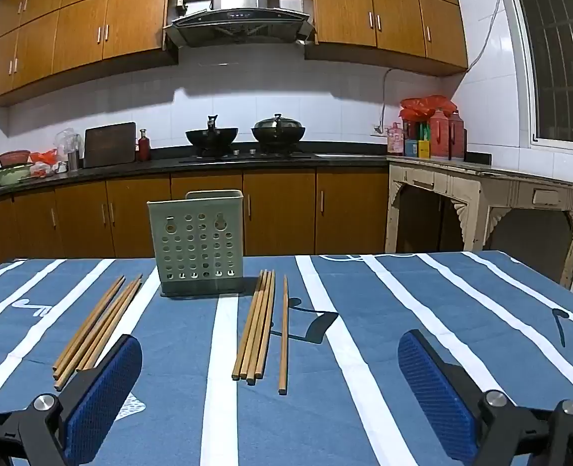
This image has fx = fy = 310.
Q: How far do you reckon the point at x=289, y=420 is from the point at x=391, y=19? (Unit: metres)
A: Best guess: 2.20 m.
Q: Work out whether the point at x=444, y=463 or the point at x=289, y=420 is the more distant one.
A: The point at x=289, y=420 sits farther back.
Q: Which of the point at x=391, y=19 or the point at x=175, y=64 is the shorter distance from the camera?
A: the point at x=391, y=19
Q: I need to know which is nearer the camera, the point at x=463, y=51 or the point at x=345, y=461.
A: Should be the point at x=345, y=461.
Q: Tell me how far into the scene the point at x=136, y=224 sits, measured from the camera. (Unit: metres)
A: About 1.58 m.
